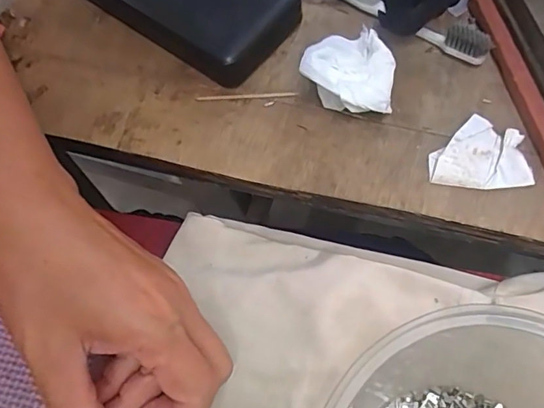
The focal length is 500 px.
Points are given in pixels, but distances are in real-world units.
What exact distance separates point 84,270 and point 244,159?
105 millimetres

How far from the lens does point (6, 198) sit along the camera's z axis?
216 millimetres

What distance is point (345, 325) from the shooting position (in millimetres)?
252

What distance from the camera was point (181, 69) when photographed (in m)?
0.315

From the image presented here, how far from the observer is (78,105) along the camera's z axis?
0.312 meters

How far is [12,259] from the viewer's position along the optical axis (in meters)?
0.208

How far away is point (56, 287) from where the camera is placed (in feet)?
0.670

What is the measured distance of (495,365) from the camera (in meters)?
0.211

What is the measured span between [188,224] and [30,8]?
0.187 m

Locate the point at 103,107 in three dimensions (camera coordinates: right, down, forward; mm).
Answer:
(-99, -57, 308)

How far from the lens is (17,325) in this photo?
0.210m

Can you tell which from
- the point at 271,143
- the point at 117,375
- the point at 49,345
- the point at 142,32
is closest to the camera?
the point at 49,345

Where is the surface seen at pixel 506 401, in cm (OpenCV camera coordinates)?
(11.5, 9.6, 23.2)

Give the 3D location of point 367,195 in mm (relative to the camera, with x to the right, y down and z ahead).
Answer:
(52, -4, 263)

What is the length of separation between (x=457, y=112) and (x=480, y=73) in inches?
1.44

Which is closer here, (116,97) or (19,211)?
(19,211)

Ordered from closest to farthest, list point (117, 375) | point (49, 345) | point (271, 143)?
1. point (49, 345)
2. point (117, 375)
3. point (271, 143)

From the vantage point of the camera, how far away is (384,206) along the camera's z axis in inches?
10.28

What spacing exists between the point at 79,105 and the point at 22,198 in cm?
11.0

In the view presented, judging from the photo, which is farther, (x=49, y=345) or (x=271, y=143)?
(x=271, y=143)

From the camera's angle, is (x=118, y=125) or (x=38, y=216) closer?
(x=38, y=216)

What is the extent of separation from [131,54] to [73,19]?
0.052 meters

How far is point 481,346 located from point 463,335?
15 mm
